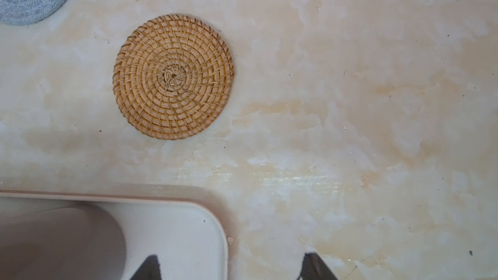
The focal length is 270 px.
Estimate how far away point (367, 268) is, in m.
0.209
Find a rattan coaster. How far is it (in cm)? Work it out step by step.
Position in the image: (173, 68)
Opposite edges: (157, 137), (187, 16)
Size in the image = sqrt((187 - 157)^2 + (137 - 16)^2) = 125 px
Actual size ≈ 10.7 cm
Depth = focal length * actual size / size in the image = 270 * 10.7 / 125 = 23.1 cm
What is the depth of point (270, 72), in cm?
23.8
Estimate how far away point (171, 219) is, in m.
0.218
